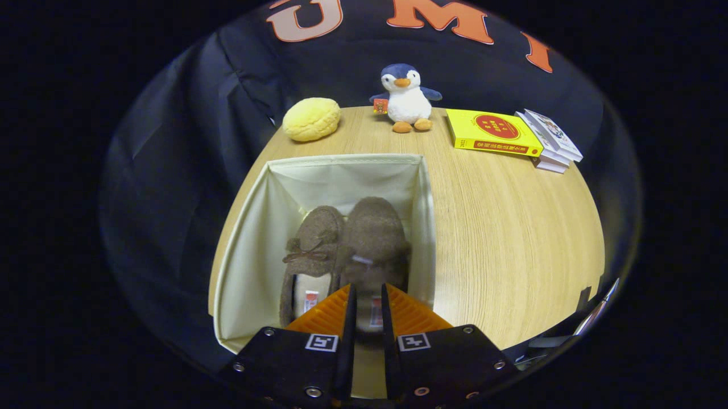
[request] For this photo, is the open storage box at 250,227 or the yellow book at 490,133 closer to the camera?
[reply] open storage box
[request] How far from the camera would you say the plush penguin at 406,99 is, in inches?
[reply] 15.4
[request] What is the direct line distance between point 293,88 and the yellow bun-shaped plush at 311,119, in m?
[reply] 0.443
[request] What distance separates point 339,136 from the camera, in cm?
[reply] 49.2
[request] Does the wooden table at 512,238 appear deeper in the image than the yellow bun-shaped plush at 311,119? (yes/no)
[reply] No
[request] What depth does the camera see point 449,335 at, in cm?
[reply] 6.1
